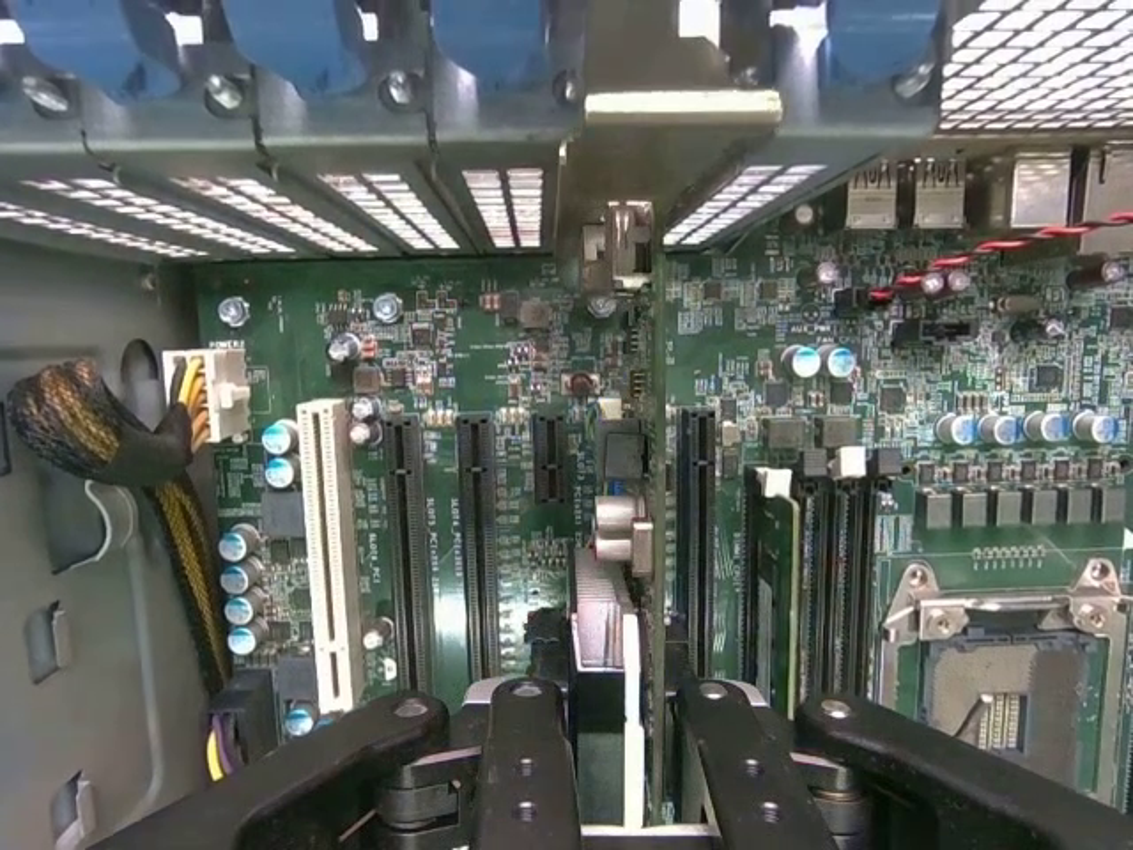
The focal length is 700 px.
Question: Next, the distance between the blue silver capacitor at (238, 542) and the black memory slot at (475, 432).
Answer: Around 7.1 cm

